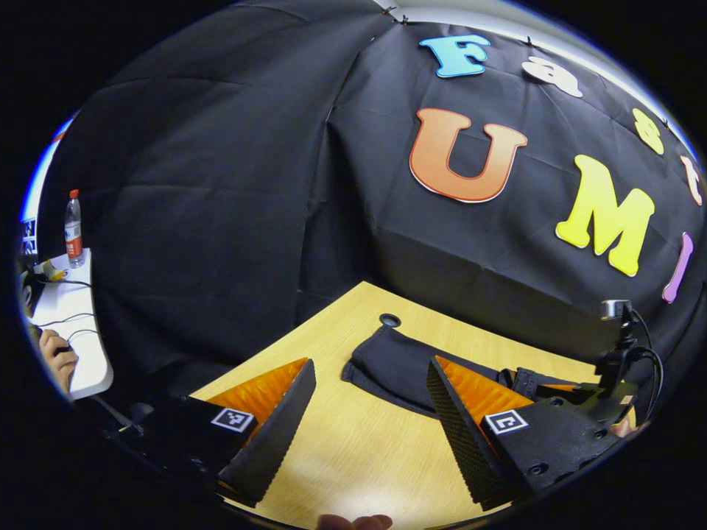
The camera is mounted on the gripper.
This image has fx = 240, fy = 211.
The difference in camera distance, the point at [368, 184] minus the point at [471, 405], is 54.5 centimetres.
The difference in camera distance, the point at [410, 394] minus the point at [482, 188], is -19.9 centimetres.
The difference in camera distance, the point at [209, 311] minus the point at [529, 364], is 17.8 centimetres.
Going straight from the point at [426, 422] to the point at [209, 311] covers 63.9 centimetres.
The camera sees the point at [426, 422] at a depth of 25.5 centimetres.
